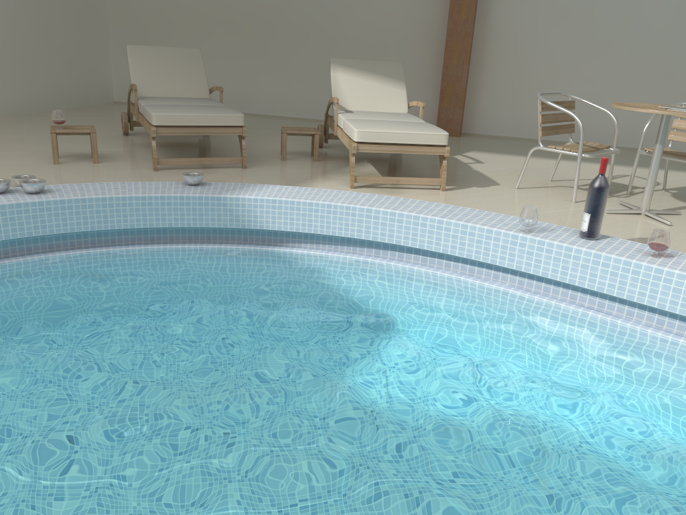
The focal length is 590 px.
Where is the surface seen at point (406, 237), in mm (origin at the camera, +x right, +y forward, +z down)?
(377, 3540, -122)

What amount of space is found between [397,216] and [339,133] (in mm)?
1614

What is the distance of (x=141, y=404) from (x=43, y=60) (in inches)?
255

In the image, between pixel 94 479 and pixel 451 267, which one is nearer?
pixel 94 479

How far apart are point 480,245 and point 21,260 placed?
8.47ft

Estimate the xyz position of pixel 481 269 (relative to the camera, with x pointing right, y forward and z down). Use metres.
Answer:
(0.81, 3.49, 0.07)

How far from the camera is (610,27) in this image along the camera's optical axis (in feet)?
22.3

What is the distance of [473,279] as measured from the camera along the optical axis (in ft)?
11.3

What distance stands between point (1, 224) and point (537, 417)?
2866 millimetres

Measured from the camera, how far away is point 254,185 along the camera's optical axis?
3.92m

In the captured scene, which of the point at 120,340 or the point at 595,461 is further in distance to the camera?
the point at 120,340

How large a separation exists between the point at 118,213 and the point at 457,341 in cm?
212

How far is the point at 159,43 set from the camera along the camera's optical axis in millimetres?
8155

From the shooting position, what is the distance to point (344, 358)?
98.8 inches

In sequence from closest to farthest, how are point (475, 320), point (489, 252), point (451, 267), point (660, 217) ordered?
point (475, 320)
point (489, 252)
point (451, 267)
point (660, 217)

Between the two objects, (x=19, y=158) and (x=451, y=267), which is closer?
(x=451, y=267)

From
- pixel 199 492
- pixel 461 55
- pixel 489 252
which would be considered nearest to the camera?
pixel 199 492

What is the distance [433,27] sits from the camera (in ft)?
23.8

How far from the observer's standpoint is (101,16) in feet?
26.5

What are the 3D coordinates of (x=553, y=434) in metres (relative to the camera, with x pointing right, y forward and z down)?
(0.74, 2.09, 0.62)

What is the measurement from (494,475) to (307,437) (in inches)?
24.2

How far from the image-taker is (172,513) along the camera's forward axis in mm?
1643

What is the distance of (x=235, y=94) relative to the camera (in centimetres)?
812
